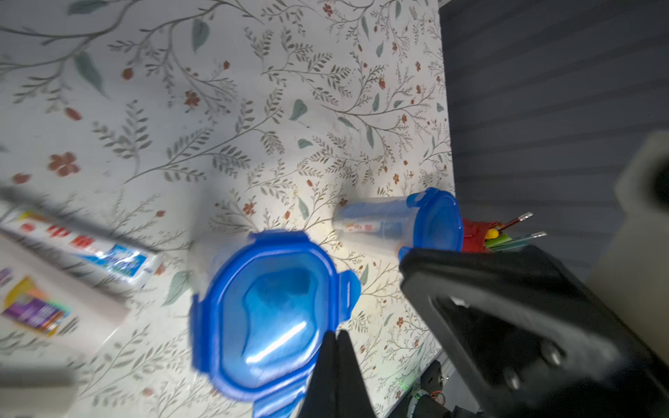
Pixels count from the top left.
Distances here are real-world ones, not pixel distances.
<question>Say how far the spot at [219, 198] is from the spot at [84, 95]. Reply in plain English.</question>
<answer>Close to 0.12 meters.</answer>
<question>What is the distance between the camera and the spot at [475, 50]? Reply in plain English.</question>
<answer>It's 0.51 meters away.</answer>
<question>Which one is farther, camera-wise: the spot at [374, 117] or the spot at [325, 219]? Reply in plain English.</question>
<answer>The spot at [374, 117] lies farther out.</answer>
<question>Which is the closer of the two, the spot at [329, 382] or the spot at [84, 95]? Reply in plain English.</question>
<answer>It's the spot at [329, 382].</answer>
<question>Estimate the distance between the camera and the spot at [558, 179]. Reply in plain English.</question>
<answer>0.45 meters or so.</answer>
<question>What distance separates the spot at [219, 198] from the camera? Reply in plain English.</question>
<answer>It's roughly 0.24 meters from the lens.</answer>
